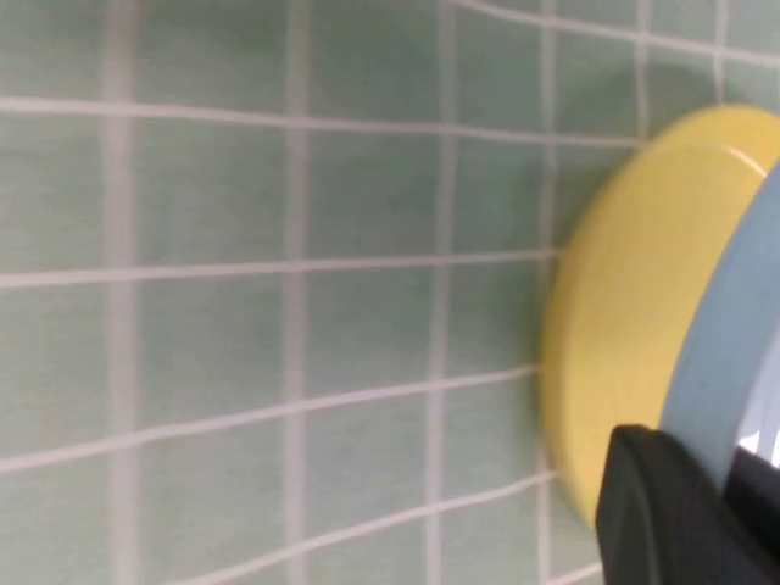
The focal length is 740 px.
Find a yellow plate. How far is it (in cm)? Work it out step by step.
Pixel: (648, 243)
Opposite edges: (554, 462), (715, 108)
Size in the image = sqrt((715 - 554)^2 + (462 - 108)^2) = 389 px
Physical size ≈ 15.9 cm
Depth = focal length * physical size / size in the image = 740 * 15.9 / 389 = 30.2 cm
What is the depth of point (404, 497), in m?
0.250
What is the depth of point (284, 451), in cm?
22.7
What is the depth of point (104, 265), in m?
0.195
